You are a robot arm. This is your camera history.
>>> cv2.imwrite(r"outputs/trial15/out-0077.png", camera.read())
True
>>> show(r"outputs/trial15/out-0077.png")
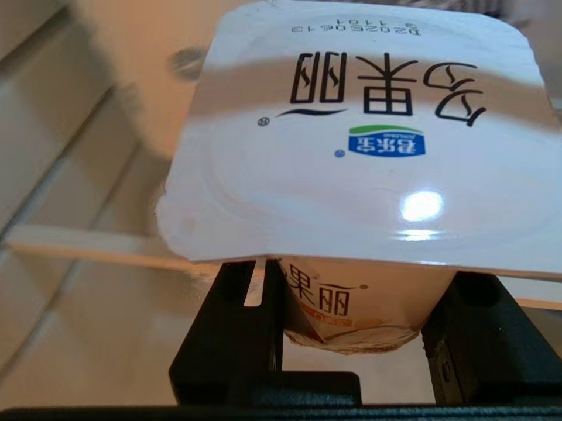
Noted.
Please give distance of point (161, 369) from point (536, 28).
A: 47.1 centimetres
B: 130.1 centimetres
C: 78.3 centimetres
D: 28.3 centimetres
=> D
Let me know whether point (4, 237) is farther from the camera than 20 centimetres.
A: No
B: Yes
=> A
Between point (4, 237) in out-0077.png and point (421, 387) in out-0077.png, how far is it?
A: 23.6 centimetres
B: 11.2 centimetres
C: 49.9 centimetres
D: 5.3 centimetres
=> A
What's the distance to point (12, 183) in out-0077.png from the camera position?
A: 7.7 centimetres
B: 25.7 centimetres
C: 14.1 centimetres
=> C
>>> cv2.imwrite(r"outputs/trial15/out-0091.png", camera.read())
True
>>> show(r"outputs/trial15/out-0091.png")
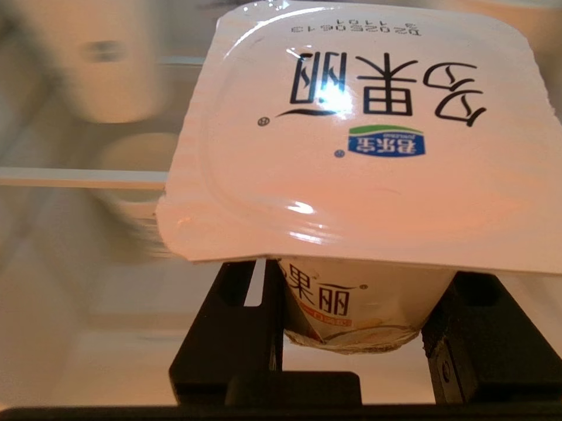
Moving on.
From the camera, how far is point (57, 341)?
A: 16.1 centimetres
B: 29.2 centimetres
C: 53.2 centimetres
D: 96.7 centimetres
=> B
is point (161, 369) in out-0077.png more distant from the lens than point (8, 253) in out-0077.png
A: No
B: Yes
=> B
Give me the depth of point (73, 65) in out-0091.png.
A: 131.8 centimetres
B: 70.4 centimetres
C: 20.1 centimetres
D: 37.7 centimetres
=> C
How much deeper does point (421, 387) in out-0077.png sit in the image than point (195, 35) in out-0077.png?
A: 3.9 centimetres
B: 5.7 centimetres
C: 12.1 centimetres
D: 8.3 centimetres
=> C
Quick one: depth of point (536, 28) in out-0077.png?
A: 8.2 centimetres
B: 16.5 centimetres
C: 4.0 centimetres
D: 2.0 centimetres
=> B
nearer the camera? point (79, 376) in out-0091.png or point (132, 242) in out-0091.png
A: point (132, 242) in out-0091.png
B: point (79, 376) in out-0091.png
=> B
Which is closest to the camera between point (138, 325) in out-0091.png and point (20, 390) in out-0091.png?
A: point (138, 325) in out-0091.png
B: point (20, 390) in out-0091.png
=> B
